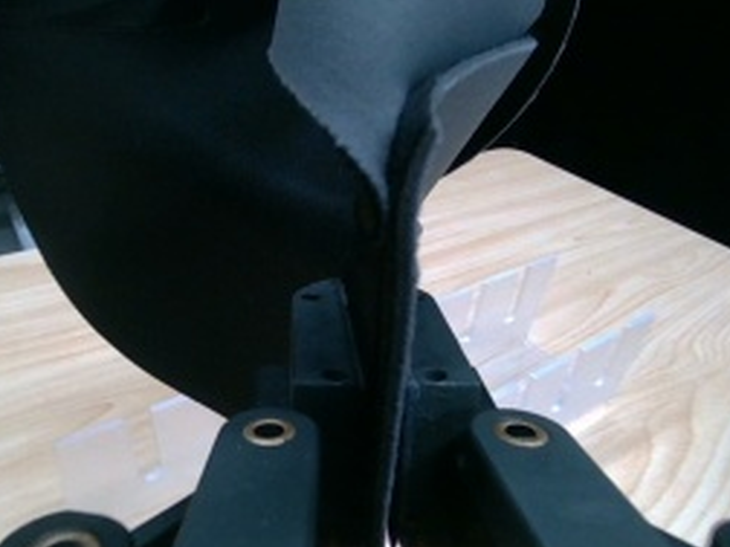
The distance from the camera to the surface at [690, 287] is twenty inches.
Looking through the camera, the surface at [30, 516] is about ten inches away.
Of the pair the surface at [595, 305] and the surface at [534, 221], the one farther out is the surface at [534, 221].
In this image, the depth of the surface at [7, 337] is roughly fourteen inches.
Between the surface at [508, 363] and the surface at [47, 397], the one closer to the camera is the surface at [47, 397].
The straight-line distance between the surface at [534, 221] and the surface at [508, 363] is eight inches.
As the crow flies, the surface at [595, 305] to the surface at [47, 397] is fifteen inches.
